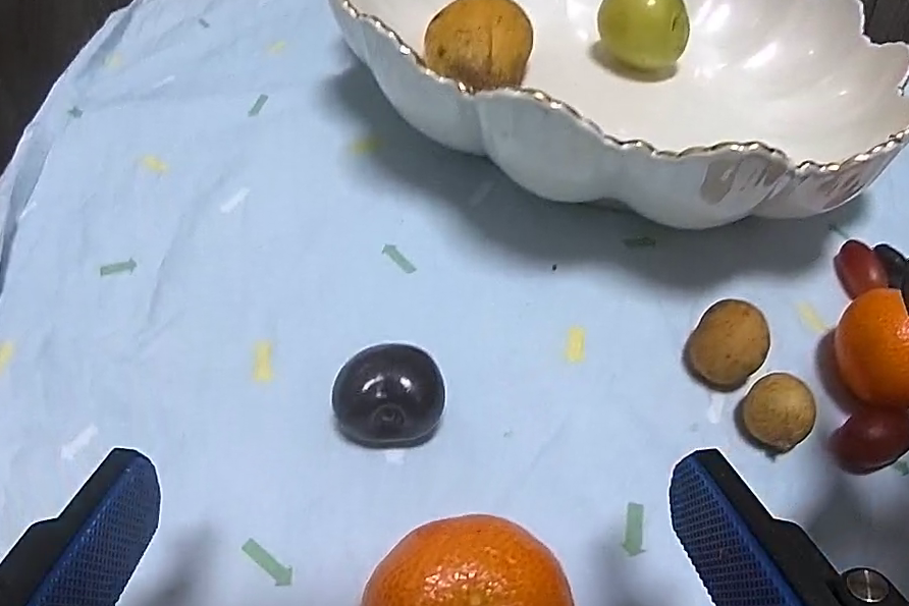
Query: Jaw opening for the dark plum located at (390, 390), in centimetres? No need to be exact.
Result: 3
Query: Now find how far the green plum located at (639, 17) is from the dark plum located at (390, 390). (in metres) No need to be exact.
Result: 0.23
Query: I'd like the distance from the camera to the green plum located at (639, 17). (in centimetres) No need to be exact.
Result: 27
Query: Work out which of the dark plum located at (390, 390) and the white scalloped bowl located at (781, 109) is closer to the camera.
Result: dark plum
